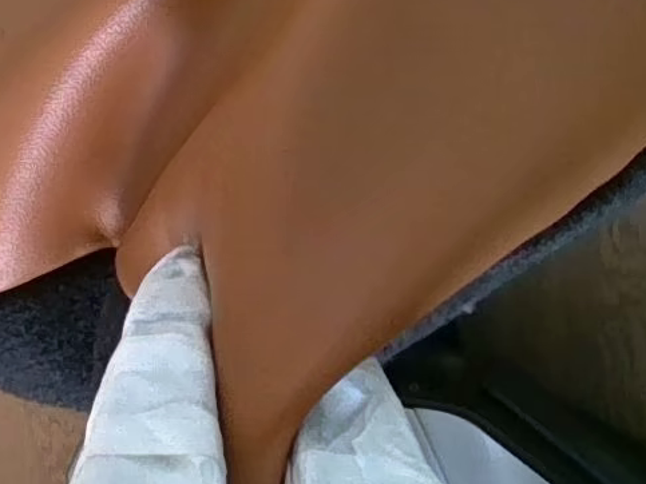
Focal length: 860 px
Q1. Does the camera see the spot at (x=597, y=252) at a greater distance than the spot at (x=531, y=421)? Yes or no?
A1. Yes

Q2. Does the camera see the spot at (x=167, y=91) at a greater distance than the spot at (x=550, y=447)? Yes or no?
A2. No

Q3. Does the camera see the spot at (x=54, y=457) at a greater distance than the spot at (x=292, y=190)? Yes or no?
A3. Yes

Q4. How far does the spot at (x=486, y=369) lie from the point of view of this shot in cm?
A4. 49.0 centimetres

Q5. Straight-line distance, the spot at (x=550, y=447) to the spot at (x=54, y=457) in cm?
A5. 69.3 centimetres

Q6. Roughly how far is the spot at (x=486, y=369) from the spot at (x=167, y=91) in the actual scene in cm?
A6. 38.2 centimetres

